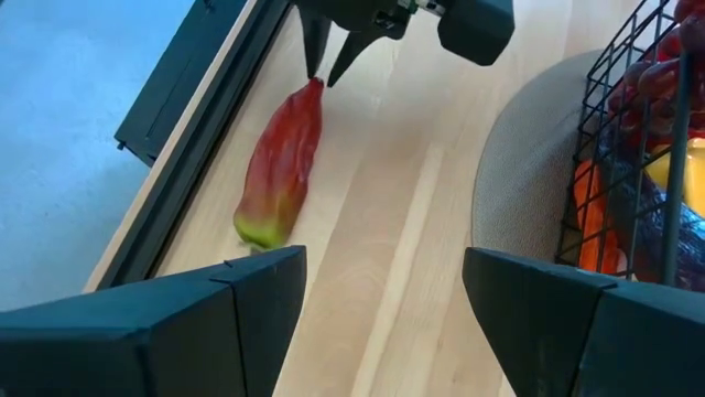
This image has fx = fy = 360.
nearer the camera? the spot at pixel (225, 70) or the spot at pixel (41, 49) spot at pixel (225, 70)
Give me the range from the camera to the spot at pixel (304, 42). I need it in meters. 0.259
closer one? the spot at pixel (45, 58) / the spot at pixel (333, 256) spot at pixel (333, 256)
What's the front-to-back distance from the spot at pixel (230, 235) to the spot at pixel (9, 201), relative to the camera, in meters? 0.774
